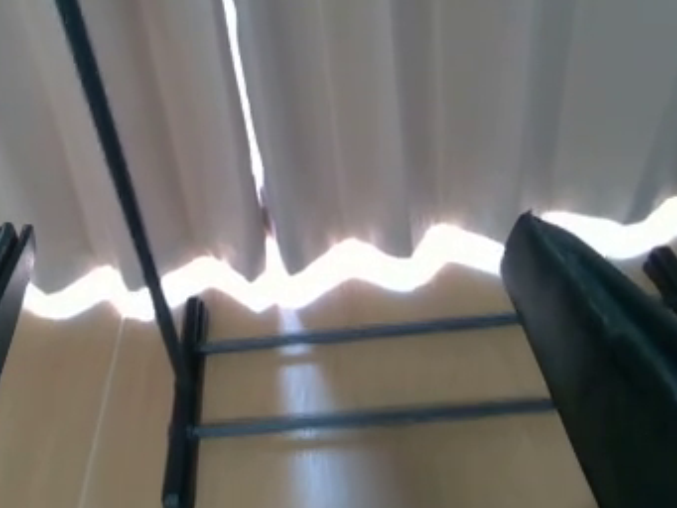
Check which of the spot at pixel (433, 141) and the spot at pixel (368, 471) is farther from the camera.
spot at pixel (433, 141)
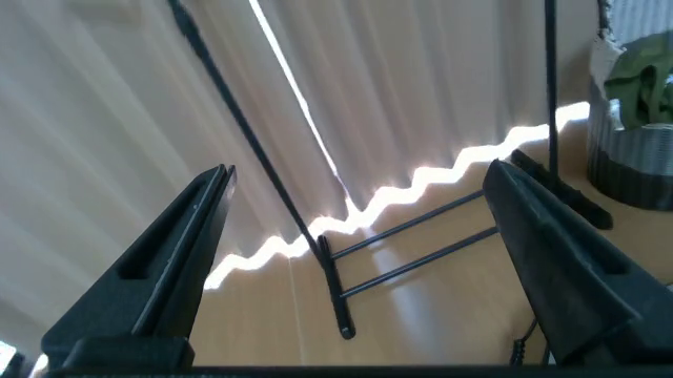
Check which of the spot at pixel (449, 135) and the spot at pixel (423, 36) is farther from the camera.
spot at pixel (449, 135)
